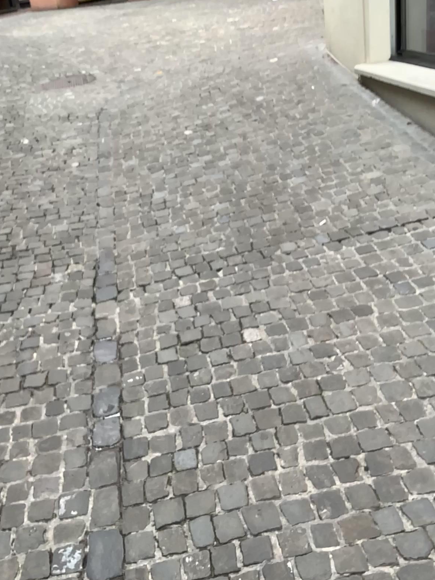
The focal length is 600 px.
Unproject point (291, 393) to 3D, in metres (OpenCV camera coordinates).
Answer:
(0.28, 0.40, 2.29)

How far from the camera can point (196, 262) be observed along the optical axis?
10.8ft

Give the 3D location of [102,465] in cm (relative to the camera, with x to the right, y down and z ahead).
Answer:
(-41, 63, 212)

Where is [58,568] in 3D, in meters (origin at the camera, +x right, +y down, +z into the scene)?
(-0.48, 0.84, 1.77)

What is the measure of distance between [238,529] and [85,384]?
1.00m

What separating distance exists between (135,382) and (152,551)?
81 centimetres

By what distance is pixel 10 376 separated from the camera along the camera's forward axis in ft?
8.61

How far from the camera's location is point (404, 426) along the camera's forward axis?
206 cm

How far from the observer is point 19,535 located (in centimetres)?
189

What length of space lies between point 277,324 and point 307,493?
93 cm

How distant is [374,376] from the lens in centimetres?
229

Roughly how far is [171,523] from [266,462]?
0.38m

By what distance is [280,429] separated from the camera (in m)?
2.15

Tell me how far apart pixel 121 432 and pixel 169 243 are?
1.53m

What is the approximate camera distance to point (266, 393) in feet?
7.60

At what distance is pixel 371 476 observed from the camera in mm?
1912

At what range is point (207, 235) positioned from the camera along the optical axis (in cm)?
355

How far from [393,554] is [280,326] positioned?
3.79 feet
